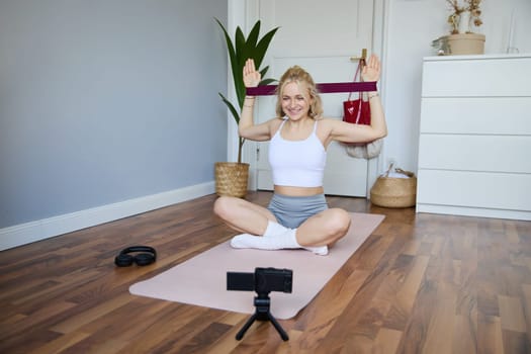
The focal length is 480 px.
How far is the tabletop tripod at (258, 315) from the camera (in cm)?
137.7
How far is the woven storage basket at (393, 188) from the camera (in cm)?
343.0
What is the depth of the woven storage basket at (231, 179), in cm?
374.8
